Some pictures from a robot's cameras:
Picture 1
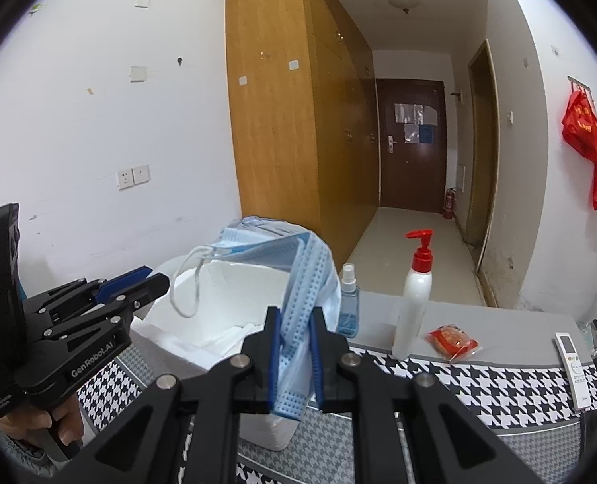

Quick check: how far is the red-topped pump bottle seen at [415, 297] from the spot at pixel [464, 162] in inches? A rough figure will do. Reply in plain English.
The distance is about 122in.
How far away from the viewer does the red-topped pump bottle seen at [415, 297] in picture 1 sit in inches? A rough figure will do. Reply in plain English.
I'd estimate 11in.
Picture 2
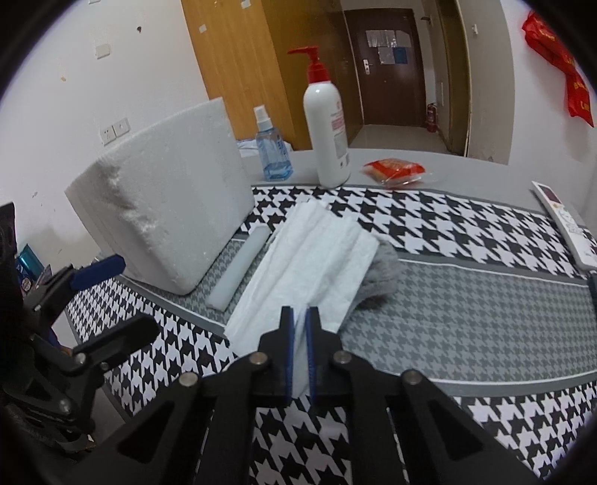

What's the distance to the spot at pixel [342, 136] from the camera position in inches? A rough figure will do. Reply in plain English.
Roughly 11in from the viewpoint.
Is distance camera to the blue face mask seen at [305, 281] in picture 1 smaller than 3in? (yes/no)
no
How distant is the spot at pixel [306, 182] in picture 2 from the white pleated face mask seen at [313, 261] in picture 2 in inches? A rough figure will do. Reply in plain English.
It's about 9in.
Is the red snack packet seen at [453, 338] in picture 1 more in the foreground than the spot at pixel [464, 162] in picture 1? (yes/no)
yes
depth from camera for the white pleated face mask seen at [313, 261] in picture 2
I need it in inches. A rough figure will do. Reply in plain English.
I'd estimate 6in.
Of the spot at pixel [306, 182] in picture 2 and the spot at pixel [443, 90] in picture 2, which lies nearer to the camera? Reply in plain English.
It's the spot at pixel [306, 182] in picture 2.
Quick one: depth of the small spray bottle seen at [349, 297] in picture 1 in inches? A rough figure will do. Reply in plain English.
14in.
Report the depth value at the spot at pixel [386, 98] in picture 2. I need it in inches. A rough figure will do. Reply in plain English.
About 107in from the camera.
